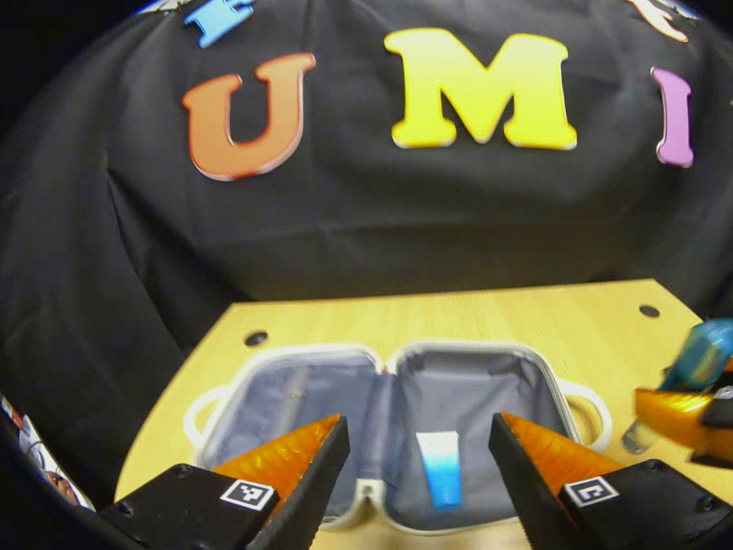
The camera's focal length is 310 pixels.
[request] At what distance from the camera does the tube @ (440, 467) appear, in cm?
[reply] Roughly 25.5 centimeters.
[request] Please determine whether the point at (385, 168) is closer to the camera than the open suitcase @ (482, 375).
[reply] no
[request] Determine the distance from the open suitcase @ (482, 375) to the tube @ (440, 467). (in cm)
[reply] It's about 17.5 centimeters.
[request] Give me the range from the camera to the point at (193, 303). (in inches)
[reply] It's about 29.8 inches away.
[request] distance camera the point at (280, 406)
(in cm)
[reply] Roughly 33.4 centimeters from the viewpoint.
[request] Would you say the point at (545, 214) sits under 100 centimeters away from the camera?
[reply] yes
